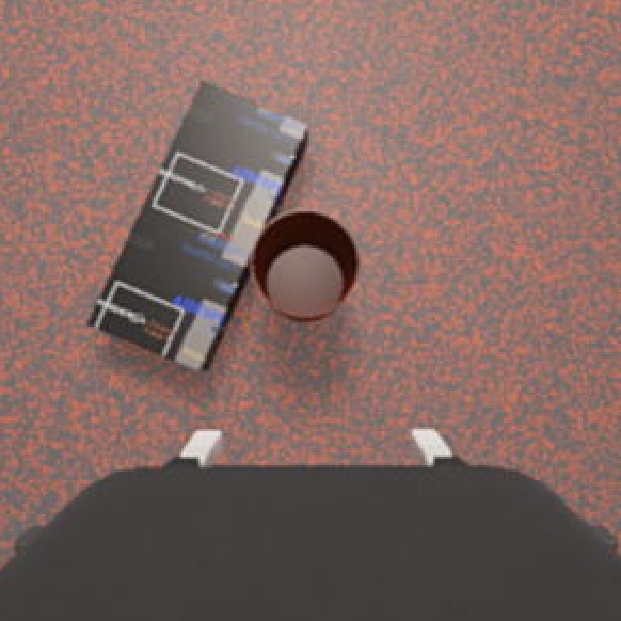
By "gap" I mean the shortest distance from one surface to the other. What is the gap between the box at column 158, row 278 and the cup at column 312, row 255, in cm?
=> 0.9
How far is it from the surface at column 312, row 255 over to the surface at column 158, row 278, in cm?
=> 9.6
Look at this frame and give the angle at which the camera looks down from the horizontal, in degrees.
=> 81
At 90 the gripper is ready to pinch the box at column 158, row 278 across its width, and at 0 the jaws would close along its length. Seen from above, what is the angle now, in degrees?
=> 67
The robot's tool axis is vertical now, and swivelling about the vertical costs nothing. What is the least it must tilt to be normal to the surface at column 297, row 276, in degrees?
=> 0
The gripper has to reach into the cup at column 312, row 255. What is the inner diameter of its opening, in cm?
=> 5.5
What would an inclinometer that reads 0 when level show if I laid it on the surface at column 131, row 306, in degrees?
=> 0
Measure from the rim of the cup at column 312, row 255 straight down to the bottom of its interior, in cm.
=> 4.9
